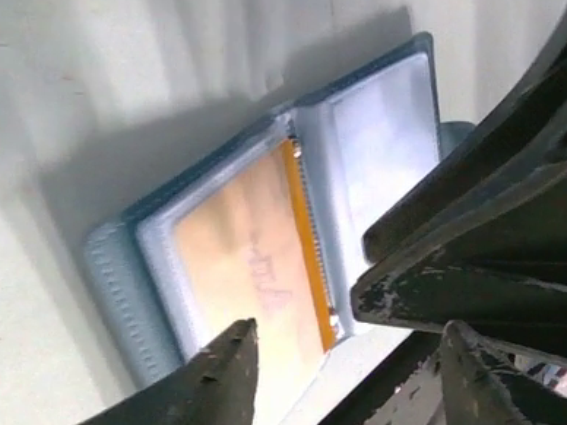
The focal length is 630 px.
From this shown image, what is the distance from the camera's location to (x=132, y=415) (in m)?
0.091

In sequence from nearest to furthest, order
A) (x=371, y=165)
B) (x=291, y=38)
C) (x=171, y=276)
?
(x=171, y=276) < (x=291, y=38) < (x=371, y=165)

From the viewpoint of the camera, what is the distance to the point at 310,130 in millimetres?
212

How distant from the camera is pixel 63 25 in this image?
0.498ft

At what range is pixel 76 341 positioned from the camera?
16.9 centimetres

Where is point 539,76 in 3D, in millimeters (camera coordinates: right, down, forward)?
(69, -37, 166)

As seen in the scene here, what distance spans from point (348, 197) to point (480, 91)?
11.1cm

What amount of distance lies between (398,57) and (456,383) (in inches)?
6.04

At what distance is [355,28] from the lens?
0.224 meters

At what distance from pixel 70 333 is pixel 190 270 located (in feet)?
0.116

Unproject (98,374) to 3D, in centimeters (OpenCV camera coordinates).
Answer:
(-5.0, 4.5, 17.6)

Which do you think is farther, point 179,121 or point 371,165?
point 371,165

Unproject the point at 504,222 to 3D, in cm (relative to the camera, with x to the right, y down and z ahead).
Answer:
(5.5, 0.2, 15.1)

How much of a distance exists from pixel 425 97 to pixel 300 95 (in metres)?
0.071

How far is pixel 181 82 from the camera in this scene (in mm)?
177

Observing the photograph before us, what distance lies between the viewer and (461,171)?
0.179 m

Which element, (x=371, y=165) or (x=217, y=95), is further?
(x=371, y=165)

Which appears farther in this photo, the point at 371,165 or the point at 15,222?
the point at 371,165

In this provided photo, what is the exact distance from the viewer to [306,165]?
0.707 feet

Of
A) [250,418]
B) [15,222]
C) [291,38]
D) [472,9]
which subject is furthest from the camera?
[472,9]

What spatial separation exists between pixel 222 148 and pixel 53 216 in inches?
2.11

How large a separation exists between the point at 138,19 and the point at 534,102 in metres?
0.105

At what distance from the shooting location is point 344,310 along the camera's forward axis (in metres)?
0.243
